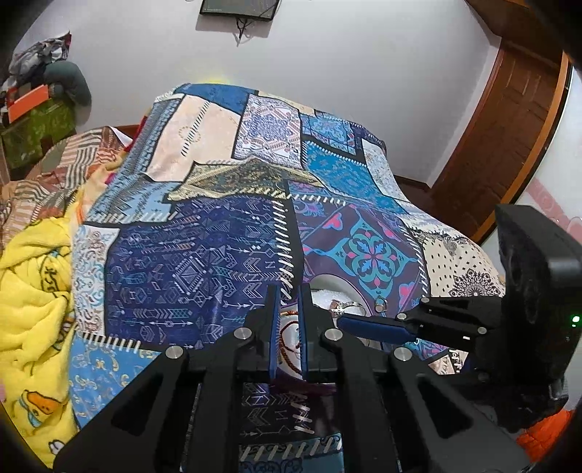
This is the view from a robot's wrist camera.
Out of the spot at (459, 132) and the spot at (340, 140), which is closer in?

The spot at (340, 140)

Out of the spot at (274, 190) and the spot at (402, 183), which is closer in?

The spot at (274, 190)

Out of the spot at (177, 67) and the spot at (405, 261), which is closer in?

The spot at (405, 261)

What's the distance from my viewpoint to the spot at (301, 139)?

Around 57.2 cm

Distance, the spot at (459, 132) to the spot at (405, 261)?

Around 216.1 cm

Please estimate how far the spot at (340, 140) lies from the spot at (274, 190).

Around 46.6 cm

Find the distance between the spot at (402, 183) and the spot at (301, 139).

Around 174.2 cm

